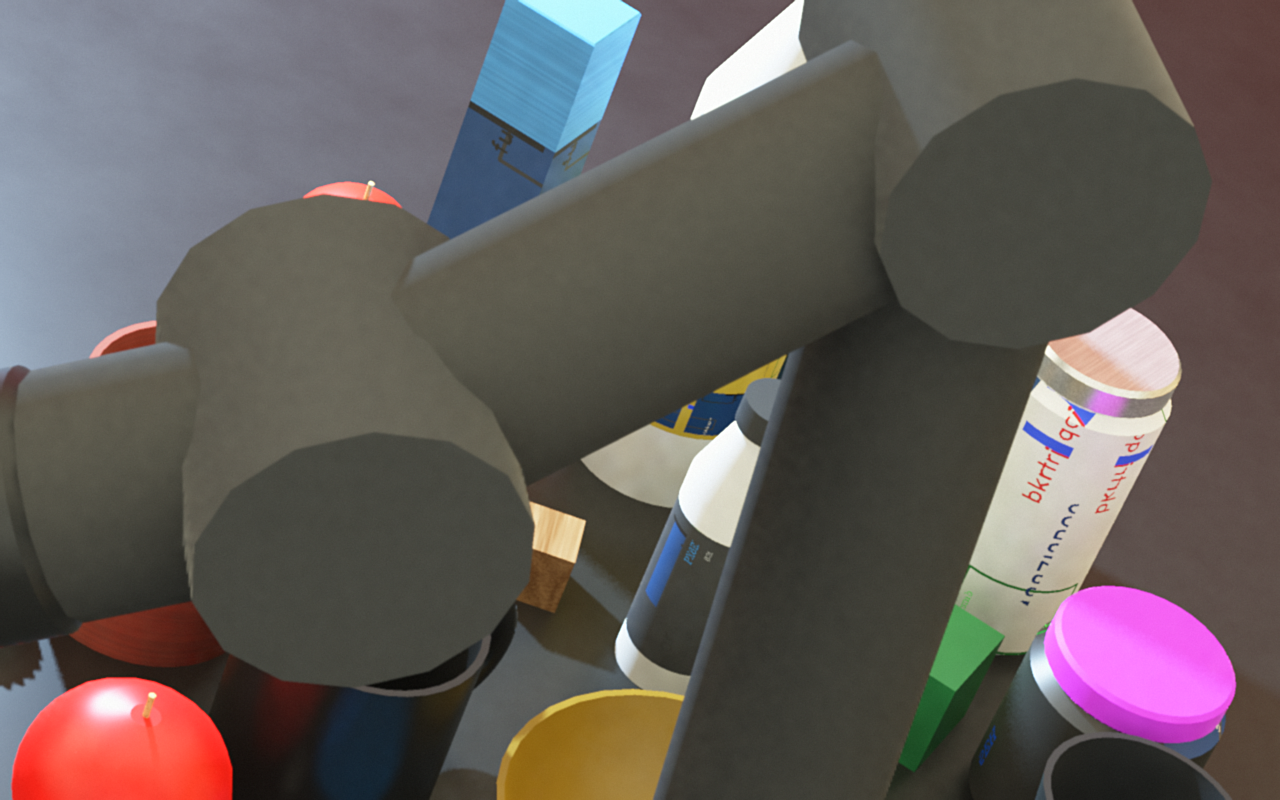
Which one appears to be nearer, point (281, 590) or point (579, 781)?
point (281, 590)

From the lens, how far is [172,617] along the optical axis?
4.834ft

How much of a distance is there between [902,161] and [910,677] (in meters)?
0.188

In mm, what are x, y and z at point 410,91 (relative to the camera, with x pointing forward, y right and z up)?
(1853, -111, 150)

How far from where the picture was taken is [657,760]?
1.502 metres

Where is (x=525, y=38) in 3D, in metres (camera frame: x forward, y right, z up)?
(1.560, -0.047, 0.148)

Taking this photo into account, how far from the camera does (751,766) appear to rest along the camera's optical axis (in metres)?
1.029

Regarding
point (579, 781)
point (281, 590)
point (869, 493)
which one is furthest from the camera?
point (579, 781)

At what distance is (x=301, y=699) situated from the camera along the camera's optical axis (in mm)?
1395

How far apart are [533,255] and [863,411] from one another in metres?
0.108

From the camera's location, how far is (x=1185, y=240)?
0.907 m

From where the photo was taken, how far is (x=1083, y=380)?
1.566 m

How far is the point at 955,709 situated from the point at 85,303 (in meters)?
0.412

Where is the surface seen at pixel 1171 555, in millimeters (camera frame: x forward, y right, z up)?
(1757, 244, -72)

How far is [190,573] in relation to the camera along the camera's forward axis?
2.867ft

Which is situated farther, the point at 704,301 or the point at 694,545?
the point at 694,545

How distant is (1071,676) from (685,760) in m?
0.491

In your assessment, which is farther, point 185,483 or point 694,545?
point 694,545

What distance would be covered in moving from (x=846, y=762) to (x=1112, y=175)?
0.210 metres

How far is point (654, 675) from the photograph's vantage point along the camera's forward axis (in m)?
1.563

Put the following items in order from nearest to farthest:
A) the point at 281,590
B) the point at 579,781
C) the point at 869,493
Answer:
the point at 281,590
the point at 869,493
the point at 579,781

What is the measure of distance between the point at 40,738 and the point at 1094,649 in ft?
1.405

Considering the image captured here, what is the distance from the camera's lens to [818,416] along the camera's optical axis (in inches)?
37.85
